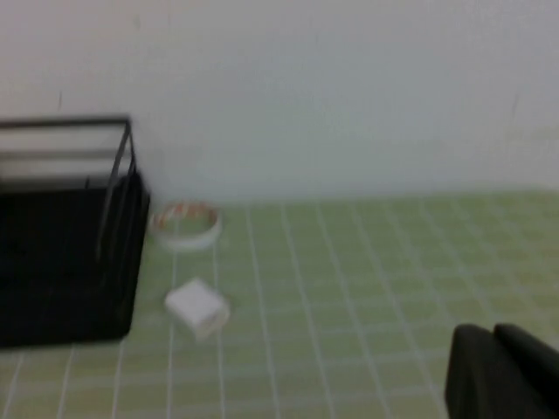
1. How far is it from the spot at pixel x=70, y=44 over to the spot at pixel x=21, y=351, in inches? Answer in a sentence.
They're about 13.9 inches apart.
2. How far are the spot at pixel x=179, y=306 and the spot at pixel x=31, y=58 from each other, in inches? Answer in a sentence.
I'd say 13.8 inches.
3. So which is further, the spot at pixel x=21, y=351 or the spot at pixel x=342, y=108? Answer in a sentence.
The spot at pixel x=342, y=108 lies farther out.
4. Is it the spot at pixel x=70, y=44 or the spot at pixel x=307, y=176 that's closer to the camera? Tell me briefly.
The spot at pixel x=70, y=44, I think.
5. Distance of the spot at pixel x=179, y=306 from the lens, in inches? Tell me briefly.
Approximately 22.1 inches.
